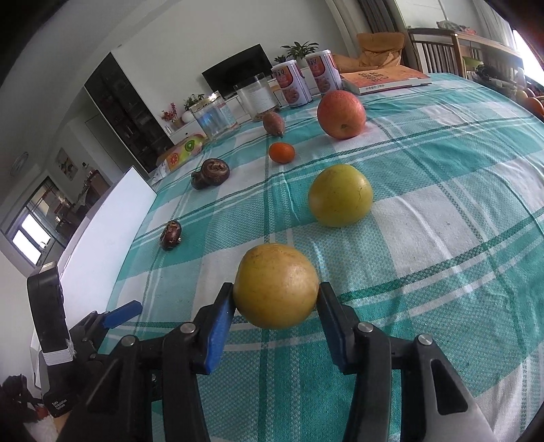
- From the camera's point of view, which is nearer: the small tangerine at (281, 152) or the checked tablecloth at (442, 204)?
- The checked tablecloth, it seems.
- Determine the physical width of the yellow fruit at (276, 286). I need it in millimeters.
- It measures about 42 mm.
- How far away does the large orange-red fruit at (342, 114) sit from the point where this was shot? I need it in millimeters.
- The large orange-red fruit at (342, 114) sits about 219 mm away.
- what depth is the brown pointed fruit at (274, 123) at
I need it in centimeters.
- Its depth is about 33.8 cm.
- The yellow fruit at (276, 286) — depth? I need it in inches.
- The camera is 3.7 in from the yellow fruit at (276, 286).
